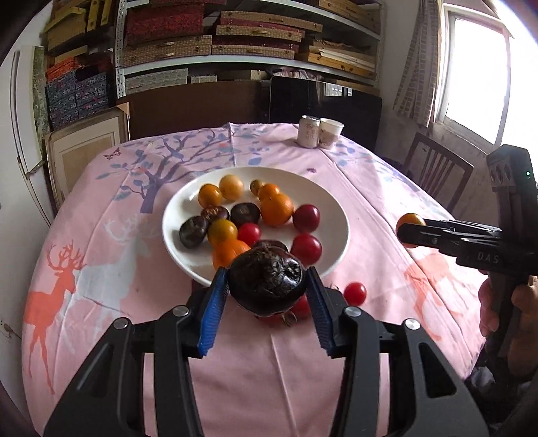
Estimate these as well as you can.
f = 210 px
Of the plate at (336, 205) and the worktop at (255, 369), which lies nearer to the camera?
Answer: The worktop, I think.
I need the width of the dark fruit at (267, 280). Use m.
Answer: roughly 0.041 metres
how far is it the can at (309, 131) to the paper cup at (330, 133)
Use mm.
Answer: Straight line: 65 millimetres.
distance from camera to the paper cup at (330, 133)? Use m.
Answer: Maybe 0.552 metres.
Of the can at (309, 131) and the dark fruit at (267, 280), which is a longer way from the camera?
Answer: That's the can.
